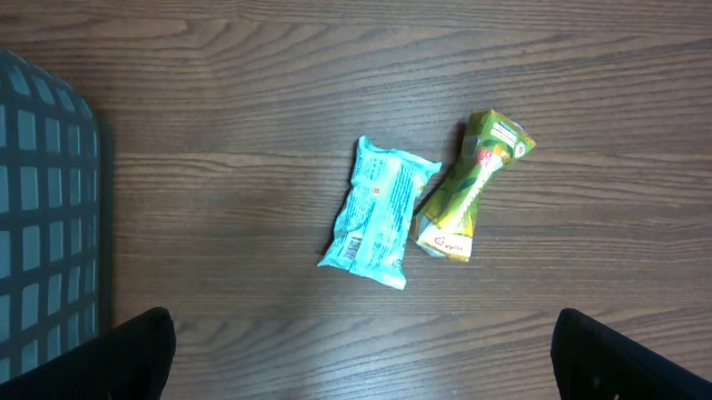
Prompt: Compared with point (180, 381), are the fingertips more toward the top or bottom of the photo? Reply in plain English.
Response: The fingertips are nearer the top of the photo than point (180, 381).

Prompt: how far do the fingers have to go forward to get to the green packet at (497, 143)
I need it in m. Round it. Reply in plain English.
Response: Close to 0.21 m.

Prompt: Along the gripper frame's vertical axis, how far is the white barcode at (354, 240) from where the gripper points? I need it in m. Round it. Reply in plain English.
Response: Move 0.10 m down.

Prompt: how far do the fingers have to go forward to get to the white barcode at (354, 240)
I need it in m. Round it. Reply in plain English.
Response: Close to 0.21 m.

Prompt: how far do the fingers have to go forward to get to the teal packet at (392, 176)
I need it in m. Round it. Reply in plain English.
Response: Close to 0.23 m.

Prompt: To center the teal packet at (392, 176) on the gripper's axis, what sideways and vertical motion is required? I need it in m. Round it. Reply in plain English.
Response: It's 0.03 m to the right and 0.05 m down in the gripper's frame.

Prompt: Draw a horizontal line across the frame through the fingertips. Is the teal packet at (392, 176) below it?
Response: No.

